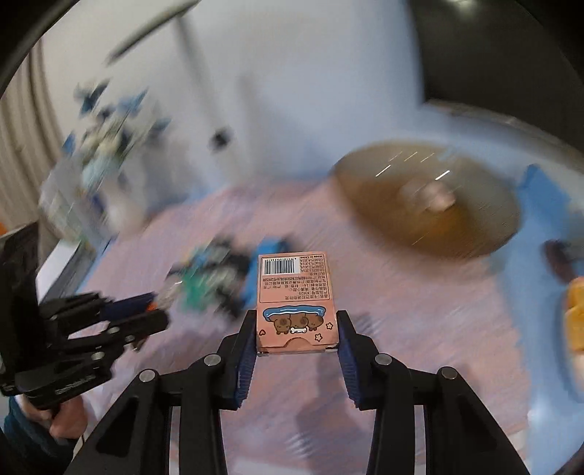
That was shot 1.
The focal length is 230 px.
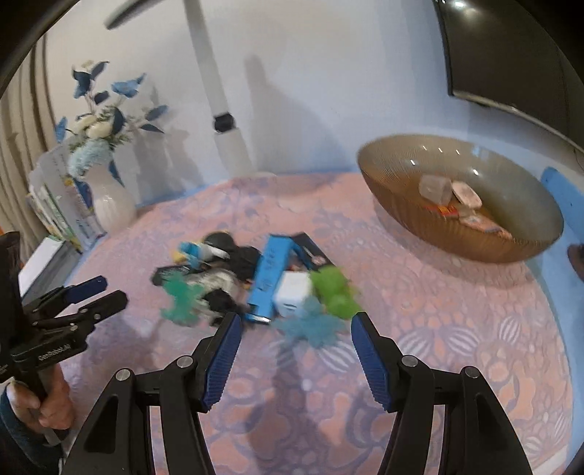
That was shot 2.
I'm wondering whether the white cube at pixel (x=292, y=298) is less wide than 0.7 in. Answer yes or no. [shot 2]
no
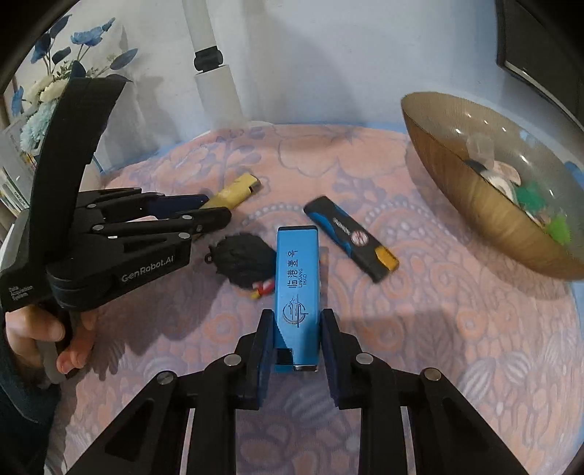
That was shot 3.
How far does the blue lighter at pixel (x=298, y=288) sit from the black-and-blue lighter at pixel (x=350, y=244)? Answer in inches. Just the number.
2.0
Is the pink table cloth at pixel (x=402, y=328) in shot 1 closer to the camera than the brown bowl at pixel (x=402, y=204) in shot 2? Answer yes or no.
no
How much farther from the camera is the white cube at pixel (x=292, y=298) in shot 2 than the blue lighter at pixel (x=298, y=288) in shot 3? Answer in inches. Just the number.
1.8
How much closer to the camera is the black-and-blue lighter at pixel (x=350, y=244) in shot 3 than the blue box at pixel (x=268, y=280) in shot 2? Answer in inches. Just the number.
1.8
